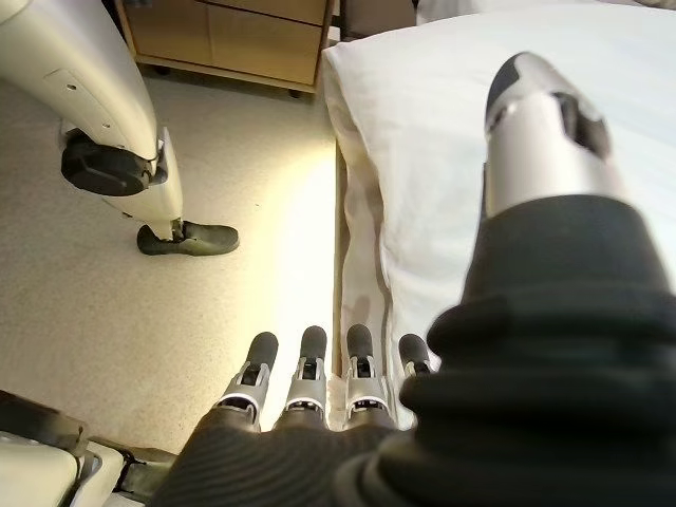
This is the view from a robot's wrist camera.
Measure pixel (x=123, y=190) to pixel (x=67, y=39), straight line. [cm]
20.1
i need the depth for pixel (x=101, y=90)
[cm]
31.6
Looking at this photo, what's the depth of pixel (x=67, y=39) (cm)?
26.5
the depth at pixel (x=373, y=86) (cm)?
42.2
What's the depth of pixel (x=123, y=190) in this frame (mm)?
434
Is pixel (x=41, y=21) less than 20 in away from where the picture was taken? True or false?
true
